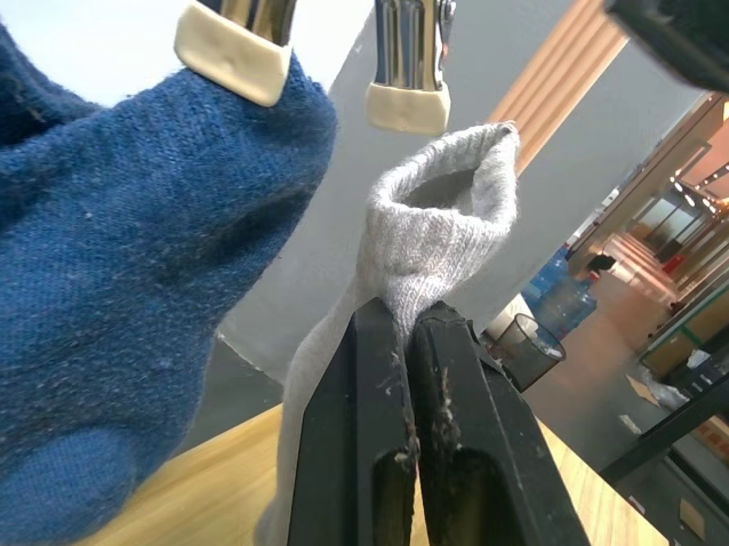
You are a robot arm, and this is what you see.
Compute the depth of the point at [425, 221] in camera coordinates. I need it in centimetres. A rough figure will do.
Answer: 8 cm.
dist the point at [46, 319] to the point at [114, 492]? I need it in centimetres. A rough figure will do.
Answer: 8 cm.
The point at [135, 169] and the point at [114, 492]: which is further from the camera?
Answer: The point at [114, 492].
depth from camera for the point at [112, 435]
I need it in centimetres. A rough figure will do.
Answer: 13 cm.
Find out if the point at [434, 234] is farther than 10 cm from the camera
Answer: No.
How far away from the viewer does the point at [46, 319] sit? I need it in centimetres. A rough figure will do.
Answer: 9 cm.
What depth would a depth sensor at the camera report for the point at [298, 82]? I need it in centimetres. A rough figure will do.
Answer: 9 cm.
